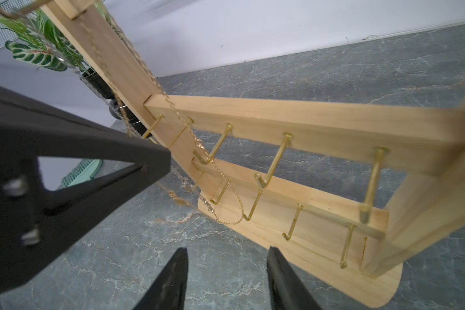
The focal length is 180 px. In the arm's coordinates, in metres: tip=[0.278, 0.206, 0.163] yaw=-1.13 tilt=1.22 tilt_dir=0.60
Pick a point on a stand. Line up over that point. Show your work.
Stand: at (301, 116)
Spot straight below the gripper: (280, 295)
Gap right in the picture ≈ 0.052 m
Gap up in the picture ≈ 0.047 m
Picture right, in the arm's axes = (cos(yaw), sin(yaw)) = (cos(-1.13), sin(-1.13)) = (0.427, -0.904)
Picture up, in the arm's axes = (-sin(yaw), cos(yaw)) = (0.904, 0.427)
Move = gap right × picture right + gap up × picture up = 0.052 × (0.427, -0.904) + 0.047 × (0.904, 0.427) = (0.065, -0.027) m
Target = tip + move = (0.278, 0.206) + (0.065, -0.027) = (0.343, 0.179) m
Length of the move = √(0.065² + (-0.027)²) = 0.070 m
Lined up before moving (within 0.02 m)? 0.070 ≥ 0.02, so no
